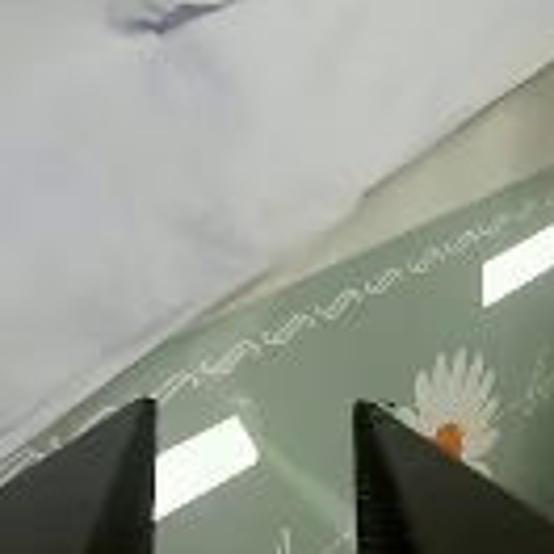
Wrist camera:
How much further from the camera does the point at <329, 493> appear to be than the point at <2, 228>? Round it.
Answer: Around 16 cm, I think.
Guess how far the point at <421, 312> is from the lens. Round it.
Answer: 49 cm or so.
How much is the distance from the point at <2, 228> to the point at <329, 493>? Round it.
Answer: roughly 22 cm
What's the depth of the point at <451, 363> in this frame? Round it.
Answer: Its depth is about 52 cm.
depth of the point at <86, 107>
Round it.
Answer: Maybe 31 cm.
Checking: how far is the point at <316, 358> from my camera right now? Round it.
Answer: I'd say 43 cm.
